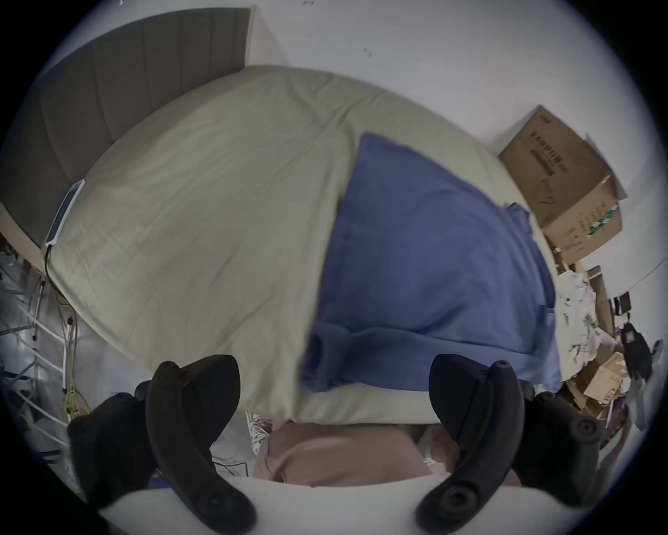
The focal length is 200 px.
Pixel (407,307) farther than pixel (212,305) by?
1.9 in.
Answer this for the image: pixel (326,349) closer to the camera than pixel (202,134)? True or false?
True.
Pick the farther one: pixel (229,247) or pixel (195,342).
Pixel (229,247).
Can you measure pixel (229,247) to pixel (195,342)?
3.9 in.
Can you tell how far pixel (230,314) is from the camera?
6.3 in.
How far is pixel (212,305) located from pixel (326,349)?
4.4 in.
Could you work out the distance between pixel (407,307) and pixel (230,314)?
7.1 in.
